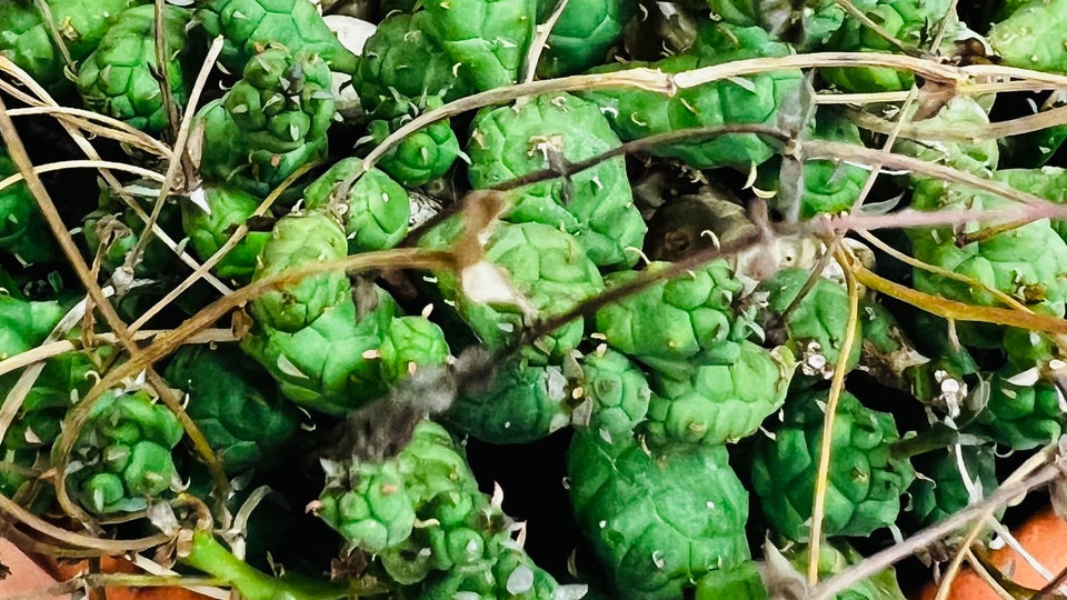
camera to the bumpy green segment located at x=711, y=103 distance pls
A rough figure will do. Looks like 20 cm.
